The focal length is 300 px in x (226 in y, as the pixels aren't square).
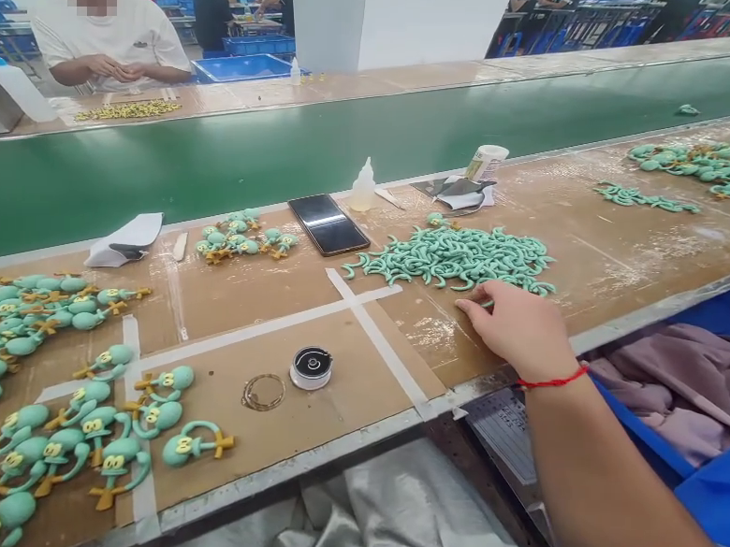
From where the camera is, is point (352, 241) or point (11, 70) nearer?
point (352, 241)

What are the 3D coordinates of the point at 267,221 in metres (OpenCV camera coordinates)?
(-0.156, -0.110, 0.449)

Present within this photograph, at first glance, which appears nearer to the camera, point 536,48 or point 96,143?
point 96,143

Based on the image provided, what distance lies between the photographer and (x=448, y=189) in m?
0.54

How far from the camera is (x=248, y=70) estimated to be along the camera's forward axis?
4.534 feet

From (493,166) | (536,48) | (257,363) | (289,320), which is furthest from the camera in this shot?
(536,48)

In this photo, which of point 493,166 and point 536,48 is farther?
point 536,48

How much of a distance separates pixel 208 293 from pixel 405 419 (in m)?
0.28

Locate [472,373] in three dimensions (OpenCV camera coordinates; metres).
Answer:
(0.105, 0.134, 0.339)

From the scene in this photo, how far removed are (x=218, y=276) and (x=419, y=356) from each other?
27.3 cm

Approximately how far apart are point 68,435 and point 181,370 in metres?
0.10

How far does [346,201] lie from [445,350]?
0.33 m

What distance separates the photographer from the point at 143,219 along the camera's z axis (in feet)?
1.38

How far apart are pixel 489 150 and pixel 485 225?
0.19 metres

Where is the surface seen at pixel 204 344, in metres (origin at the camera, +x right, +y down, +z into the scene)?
(-0.173, 0.102, 0.306)

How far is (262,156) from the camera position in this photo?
1.25m

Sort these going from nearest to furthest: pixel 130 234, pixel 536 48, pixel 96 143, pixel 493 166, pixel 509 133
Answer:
pixel 130 234 → pixel 493 166 → pixel 96 143 → pixel 509 133 → pixel 536 48

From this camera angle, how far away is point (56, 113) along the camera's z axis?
2.246 ft

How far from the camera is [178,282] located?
0.36 m

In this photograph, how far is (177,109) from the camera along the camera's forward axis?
764mm

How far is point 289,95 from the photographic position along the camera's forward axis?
3.058ft

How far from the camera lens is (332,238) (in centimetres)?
43.5

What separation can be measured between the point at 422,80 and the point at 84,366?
151.1cm
